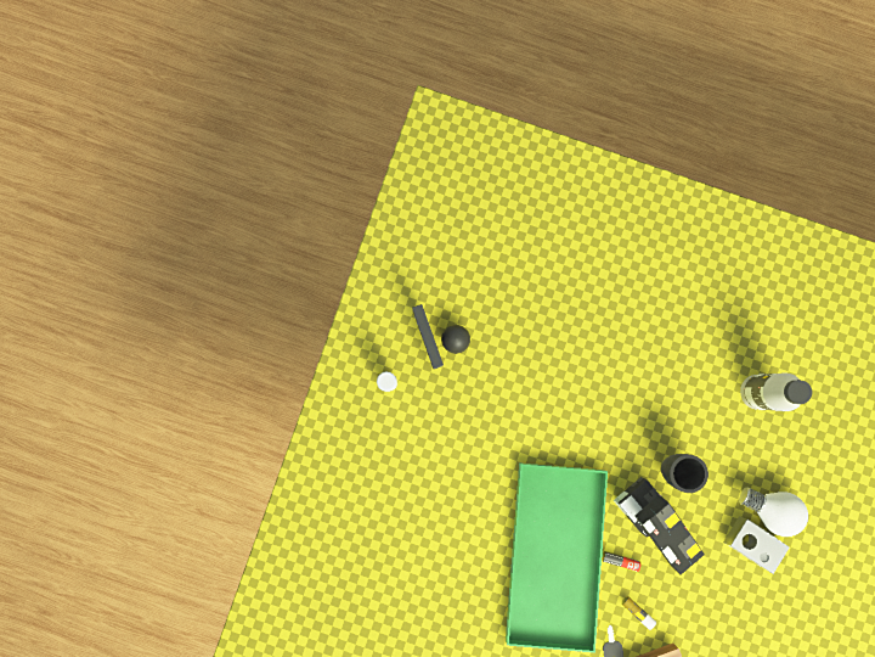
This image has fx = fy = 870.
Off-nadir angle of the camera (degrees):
4 degrees
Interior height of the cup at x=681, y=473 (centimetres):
7.4 centimeters
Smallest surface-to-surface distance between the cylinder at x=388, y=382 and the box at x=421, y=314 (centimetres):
5.1 centimeters
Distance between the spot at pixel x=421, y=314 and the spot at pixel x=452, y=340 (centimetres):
5.9 centimeters
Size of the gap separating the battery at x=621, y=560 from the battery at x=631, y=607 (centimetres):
3.5 centimeters
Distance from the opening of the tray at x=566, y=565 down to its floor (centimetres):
2.0 centimeters
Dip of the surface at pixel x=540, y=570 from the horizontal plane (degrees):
0 degrees
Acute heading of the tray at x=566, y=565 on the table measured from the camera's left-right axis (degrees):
85 degrees
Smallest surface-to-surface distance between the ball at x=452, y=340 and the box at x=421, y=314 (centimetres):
0.9 centimeters
